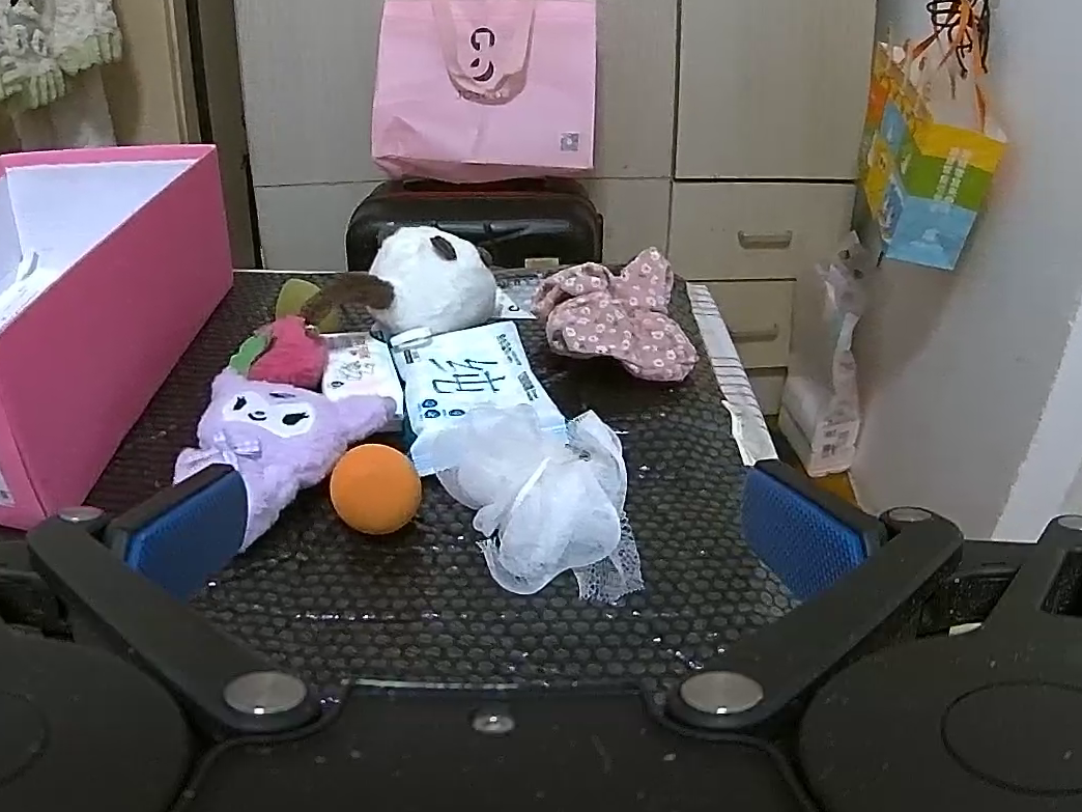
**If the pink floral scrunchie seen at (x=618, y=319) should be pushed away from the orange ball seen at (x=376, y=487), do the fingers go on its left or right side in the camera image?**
left

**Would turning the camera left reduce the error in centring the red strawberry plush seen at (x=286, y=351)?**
yes

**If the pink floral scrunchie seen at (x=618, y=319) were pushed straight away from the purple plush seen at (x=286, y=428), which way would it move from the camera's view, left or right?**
right

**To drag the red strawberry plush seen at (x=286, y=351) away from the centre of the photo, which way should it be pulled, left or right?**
left

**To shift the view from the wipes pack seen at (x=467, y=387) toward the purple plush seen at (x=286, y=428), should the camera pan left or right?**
left

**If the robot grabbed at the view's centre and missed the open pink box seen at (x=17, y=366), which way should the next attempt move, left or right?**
left

